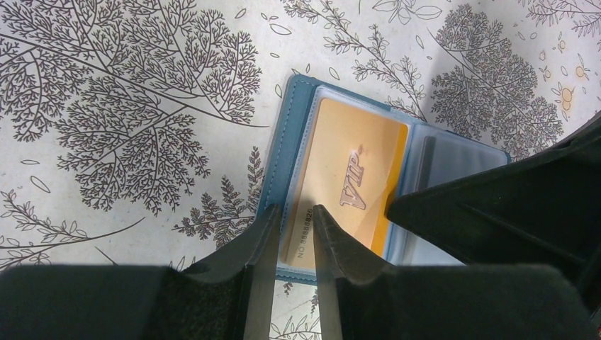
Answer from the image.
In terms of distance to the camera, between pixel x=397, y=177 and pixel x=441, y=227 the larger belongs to pixel x=397, y=177.
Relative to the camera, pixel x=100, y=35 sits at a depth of 13.1 cm.
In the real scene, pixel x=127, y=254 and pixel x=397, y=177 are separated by 14.1 cm, point to point.
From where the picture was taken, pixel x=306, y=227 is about 15.6 cm away.
